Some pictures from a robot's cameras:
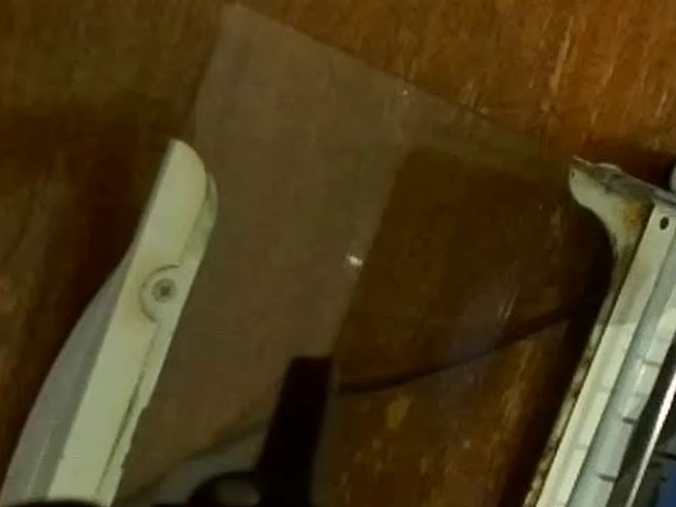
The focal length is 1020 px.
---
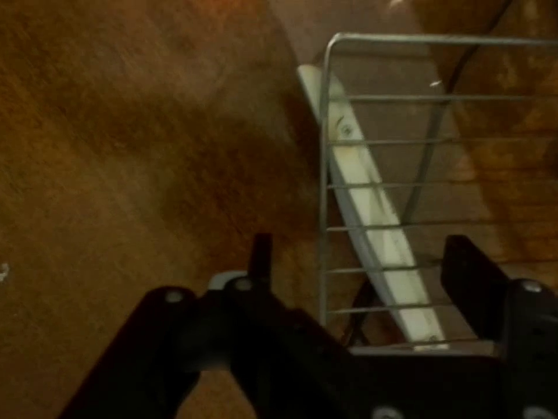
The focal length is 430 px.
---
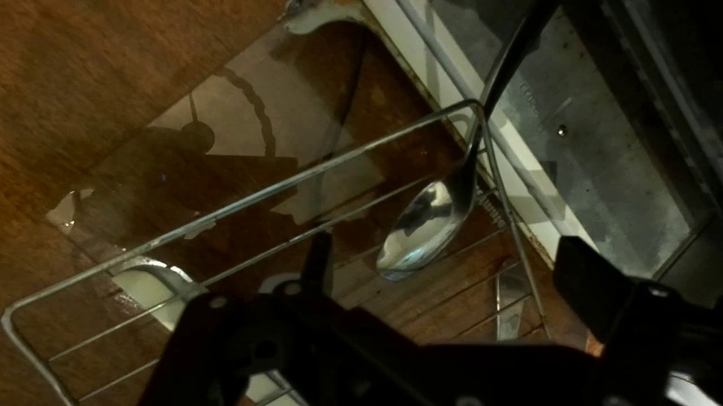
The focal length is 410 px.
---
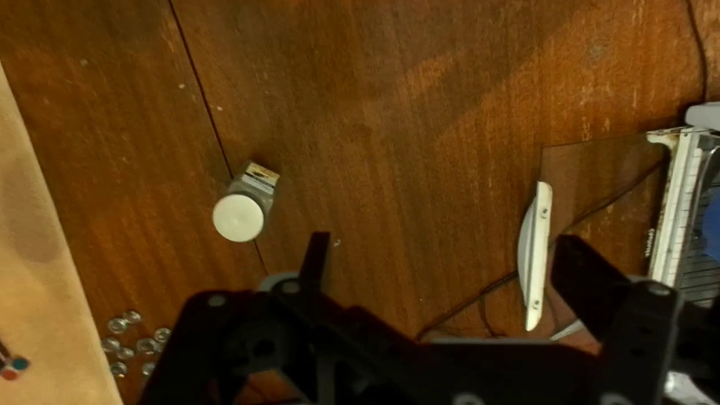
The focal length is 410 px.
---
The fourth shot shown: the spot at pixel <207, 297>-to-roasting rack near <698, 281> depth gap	417 millimeters
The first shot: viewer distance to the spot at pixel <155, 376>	279 millimeters
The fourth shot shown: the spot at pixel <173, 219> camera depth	455 millimeters
